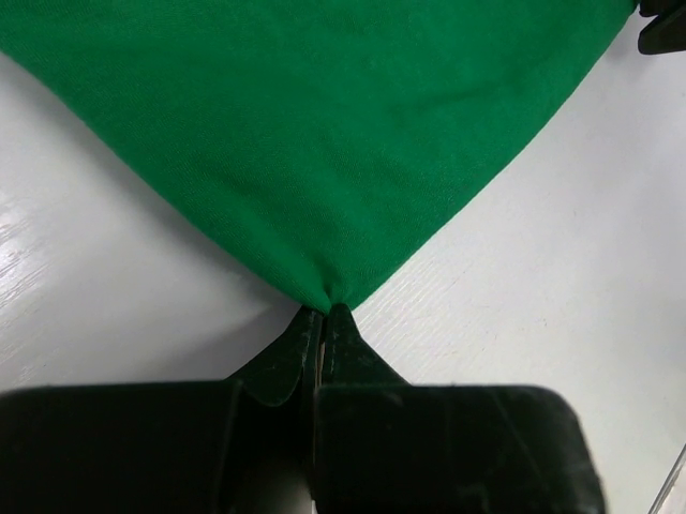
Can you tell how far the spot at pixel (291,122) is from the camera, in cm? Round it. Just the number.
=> 13
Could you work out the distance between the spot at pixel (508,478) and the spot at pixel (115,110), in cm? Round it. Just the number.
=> 12
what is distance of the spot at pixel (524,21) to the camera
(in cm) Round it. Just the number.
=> 18
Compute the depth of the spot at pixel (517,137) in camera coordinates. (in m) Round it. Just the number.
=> 0.19
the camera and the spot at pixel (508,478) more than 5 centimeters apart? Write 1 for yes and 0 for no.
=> 0
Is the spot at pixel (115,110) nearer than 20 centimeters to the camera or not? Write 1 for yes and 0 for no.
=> 1
